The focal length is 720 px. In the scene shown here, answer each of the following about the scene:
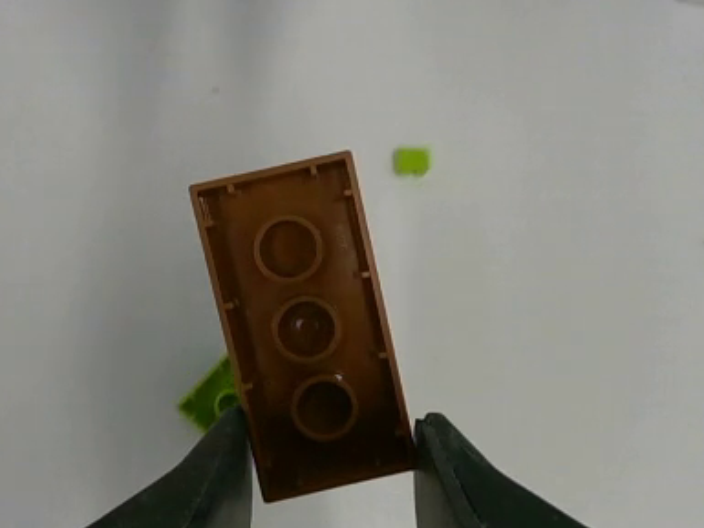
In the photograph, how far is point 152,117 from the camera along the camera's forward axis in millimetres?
333

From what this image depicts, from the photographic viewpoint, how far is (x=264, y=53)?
352 millimetres

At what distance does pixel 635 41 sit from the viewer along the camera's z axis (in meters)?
0.395

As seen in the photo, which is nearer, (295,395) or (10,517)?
(295,395)

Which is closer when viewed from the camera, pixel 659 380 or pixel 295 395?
pixel 295 395

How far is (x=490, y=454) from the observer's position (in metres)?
0.319

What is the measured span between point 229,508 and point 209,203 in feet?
0.192

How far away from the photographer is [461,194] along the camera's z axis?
351mm

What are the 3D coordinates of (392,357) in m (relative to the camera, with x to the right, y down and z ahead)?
(0.008, 0.018, 0.137)

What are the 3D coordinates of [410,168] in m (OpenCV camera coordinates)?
(0.028, -0.044, 0.345)

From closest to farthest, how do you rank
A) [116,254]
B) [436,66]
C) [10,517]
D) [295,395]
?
[295,395] → [10,517] → [116,254] → [436,66]

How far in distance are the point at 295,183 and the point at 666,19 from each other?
0.343 metres

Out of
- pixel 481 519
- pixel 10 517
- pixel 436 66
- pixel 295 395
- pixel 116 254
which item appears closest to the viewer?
pixel 481 519

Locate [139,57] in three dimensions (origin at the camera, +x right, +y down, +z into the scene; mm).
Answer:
(-98, -95, 340)

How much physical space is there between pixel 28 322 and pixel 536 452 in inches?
9.04

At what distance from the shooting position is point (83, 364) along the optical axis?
29.8 centimetres

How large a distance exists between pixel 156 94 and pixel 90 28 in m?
0.044

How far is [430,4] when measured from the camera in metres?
0.377

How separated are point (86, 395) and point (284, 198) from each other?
19.6 centimetres

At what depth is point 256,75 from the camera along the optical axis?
1.143 feet

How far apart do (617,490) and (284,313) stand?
9.94 inches

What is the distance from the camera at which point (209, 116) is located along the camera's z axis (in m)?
0.338

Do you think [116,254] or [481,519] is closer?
[481,519]
